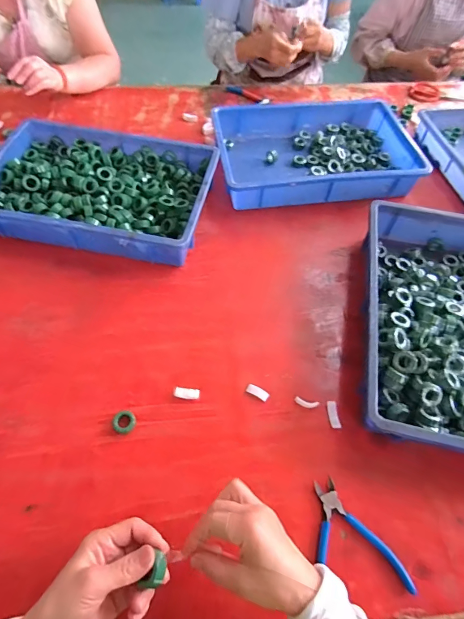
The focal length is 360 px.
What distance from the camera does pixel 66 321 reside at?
0.622 metres

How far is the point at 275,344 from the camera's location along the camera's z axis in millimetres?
588

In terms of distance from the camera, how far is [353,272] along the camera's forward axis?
692mm

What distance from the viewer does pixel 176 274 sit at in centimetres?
66.8

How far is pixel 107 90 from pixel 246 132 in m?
0.442

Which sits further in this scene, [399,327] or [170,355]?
[170,355]

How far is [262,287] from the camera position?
0.658m

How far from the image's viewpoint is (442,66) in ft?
3.624

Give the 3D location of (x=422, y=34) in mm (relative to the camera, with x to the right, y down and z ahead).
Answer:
(618, -895, 1157)

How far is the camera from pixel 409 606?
0.417 meters

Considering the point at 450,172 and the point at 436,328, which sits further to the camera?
the point at 450,172

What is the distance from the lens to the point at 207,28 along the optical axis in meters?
1.099

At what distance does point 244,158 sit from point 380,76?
87.4cm

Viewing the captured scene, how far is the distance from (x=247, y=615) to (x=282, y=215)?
2.227 ft

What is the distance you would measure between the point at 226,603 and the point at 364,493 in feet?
0.723

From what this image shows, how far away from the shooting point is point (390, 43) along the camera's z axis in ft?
3.961

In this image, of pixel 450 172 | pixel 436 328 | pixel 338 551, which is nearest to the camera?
pixel 338 551

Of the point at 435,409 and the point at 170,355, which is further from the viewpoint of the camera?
the point at 170,355

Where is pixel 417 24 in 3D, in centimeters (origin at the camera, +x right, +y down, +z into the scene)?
(59.8, -91.6, 114.5)

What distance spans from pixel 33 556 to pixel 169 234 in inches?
20.41

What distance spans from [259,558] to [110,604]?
0.147m

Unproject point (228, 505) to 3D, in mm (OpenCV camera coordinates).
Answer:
(-4, 206, 374)

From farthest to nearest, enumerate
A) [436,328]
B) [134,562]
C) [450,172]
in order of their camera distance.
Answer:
[450,172] > [436,328] > [134,562]
